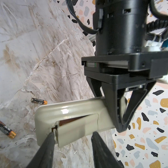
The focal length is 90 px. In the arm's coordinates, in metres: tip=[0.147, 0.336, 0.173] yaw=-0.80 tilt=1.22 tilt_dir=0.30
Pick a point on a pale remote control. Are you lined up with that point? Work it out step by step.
Pale remote control: pixel (72, 110)
Where the gripper would land if it went straight down: (58, 137)
Gap right in the picture ≈ 0.005 m
Gap up in the picture ≈ 0.026 m
Picture right, in the arm's axes = (cos(yaw), sin(yaw)) = (cos(-0.80), sin(-0.80)) = (0.697, -0.717)
Picture up, in the arm's axes = (-sin(yaw), cos(yaw)) = (0.717, 0.697)
Move = gap right × picture right + gap up × picture up = 0.005 × (0.697, -0.717) + 0.026 × (0.717, 0.697) = (0.022, 0.015) m
Target = tip + move = (0.147, 0.336) + (0.022, 0.015) = (0.169, 0.351) m
Length of the move = √(0.022² + 0.015²) = 0.027 m
Lined up (within 0.02 m)? 0.027 ≥ 0.02, so no
